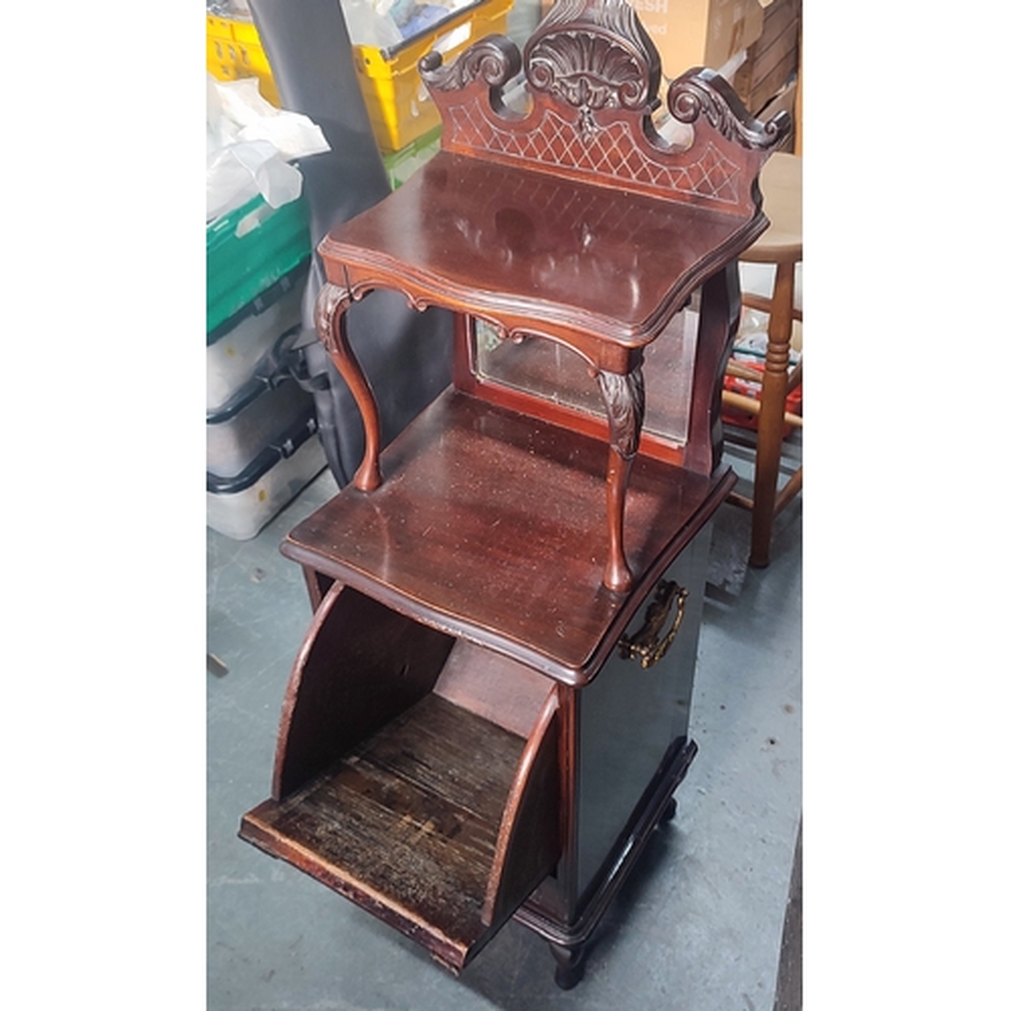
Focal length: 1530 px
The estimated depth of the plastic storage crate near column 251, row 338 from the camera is 277 cm.
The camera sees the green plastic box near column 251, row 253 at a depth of 262 cm.
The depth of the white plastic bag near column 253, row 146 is 248 cm.
